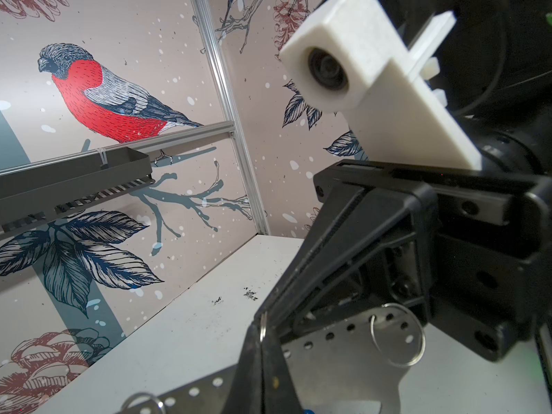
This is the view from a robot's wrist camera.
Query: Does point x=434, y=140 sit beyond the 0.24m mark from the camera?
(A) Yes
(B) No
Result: B
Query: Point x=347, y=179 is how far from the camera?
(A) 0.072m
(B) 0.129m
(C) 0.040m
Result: B
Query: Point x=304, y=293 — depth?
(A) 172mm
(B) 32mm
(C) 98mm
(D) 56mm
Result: C
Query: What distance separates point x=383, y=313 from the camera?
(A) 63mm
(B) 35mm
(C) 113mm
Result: C
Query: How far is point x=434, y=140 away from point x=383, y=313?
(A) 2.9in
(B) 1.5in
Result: A
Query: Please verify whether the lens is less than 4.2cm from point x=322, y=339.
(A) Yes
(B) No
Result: B
